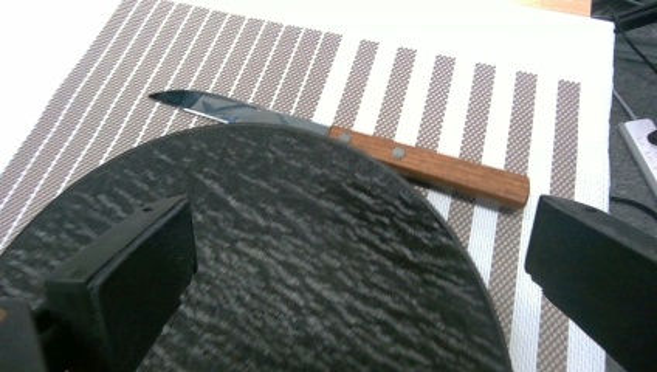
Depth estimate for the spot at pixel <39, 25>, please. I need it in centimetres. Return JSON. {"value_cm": 22}
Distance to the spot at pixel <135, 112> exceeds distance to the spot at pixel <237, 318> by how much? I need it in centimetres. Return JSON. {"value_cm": 5}
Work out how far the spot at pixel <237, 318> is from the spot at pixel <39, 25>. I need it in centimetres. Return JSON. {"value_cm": 23}
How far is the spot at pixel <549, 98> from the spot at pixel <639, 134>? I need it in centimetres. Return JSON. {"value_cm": 93}
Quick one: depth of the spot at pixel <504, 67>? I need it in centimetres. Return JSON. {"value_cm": 19}
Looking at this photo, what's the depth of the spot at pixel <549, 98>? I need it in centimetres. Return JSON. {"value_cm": 18}
